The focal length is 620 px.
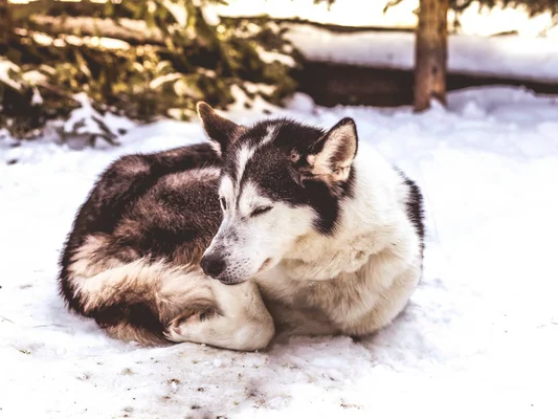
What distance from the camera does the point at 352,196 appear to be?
2.65m

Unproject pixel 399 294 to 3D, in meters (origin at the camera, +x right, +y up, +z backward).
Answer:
(0.56, -0.40, -2.90)

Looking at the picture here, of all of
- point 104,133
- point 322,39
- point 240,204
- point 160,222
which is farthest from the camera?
point 322,39

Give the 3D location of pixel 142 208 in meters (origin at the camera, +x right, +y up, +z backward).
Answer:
(-0.67, 0.00, -3.07)

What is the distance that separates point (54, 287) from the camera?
3.38 meters

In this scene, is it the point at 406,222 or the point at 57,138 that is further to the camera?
the point at 57,138

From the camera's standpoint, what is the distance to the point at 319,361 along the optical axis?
2636 millimetres

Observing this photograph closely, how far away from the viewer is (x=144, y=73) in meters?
6.45

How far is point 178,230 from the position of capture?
9.89 feet

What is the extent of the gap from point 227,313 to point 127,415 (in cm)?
68

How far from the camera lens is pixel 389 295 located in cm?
287

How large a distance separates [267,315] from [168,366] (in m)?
0.50

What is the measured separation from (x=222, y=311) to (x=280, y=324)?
0.36 meters

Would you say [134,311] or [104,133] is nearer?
[134,311]

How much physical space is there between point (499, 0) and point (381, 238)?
525 cm

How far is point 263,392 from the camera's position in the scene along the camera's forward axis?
7.79 ft

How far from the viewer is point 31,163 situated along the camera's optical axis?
17.5 ft

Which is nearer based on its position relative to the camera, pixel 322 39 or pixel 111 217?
pixel 111 217

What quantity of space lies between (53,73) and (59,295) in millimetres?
3501

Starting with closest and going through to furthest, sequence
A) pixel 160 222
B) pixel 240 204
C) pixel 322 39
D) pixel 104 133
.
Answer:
pixel 240 204 → pixel 160 222 → pixel 104 133 → pixel 322 39

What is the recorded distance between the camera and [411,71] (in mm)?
7007

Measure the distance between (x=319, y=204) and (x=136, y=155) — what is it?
1.29 metres

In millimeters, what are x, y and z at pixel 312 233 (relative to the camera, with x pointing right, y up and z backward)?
(141, -99, -2621)
